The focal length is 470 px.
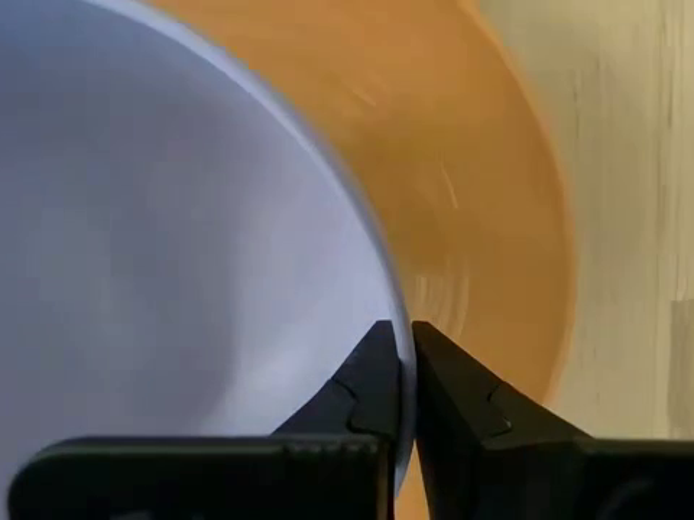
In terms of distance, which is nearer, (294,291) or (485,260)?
(294,291)

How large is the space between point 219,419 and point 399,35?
132mm

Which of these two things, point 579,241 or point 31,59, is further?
point 579,241

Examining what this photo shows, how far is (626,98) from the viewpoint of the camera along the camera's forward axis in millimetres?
154

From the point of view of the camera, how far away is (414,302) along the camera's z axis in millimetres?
176

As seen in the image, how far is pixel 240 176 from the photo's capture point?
0.343ft

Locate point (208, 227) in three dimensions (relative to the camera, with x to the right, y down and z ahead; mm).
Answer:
(-33, -8, 114)

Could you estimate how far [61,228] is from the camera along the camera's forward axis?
0.385 ft

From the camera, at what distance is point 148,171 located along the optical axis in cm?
10.9

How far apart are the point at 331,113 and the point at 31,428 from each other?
5.06 inches

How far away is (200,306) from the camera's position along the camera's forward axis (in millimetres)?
123

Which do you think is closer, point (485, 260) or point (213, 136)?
point (213, 136)

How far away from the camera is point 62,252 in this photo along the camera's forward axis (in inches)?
4.69

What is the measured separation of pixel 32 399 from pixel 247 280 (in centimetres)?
6.8

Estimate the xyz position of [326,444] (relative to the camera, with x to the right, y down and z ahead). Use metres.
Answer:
(-0.002, 0.014, 0.035)

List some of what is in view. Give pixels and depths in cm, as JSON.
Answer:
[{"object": "plate", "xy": [482, 188], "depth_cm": 16.4}]

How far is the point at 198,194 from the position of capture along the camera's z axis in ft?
0.362

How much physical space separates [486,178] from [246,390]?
4.17 inches
